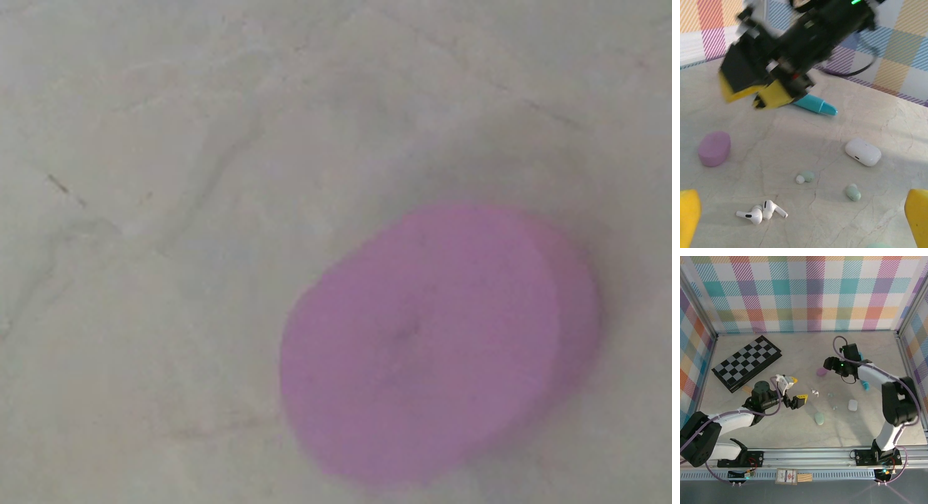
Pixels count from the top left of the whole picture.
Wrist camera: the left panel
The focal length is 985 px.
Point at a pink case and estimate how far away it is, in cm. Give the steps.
Position in the image: (443, 340)
Opposite edges: (297, 434), (578, 247)
Size in pixels = √((578 − 297)² + (434 − 247)²) = 338 px
Physical size ≈ 6.1 cm
Depth = focal length × physical size / size in pixels = 985 × 6.1 / 338 = 17.8 cm
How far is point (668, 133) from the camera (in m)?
0.17
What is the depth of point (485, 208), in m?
0.16
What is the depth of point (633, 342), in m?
0.17
